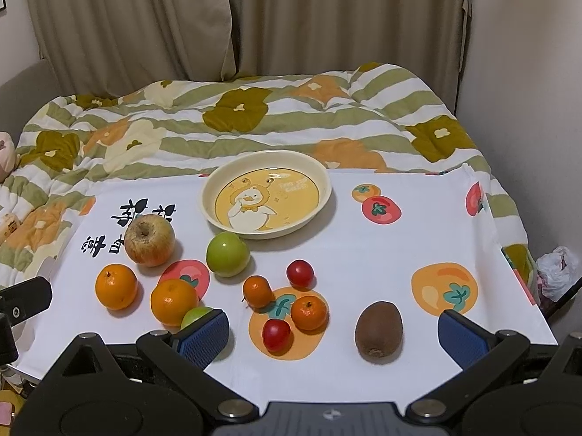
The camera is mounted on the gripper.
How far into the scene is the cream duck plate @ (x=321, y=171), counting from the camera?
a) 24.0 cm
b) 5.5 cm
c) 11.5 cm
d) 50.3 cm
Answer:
d
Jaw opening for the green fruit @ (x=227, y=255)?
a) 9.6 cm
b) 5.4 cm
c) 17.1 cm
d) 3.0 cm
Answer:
b
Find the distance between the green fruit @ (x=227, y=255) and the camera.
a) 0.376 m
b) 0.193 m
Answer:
a
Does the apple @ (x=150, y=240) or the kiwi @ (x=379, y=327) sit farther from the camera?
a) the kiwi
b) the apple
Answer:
b
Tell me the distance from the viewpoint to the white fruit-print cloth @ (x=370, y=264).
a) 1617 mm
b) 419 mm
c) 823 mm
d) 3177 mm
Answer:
b
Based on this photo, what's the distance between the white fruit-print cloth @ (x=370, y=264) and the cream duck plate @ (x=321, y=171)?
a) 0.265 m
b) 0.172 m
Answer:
b
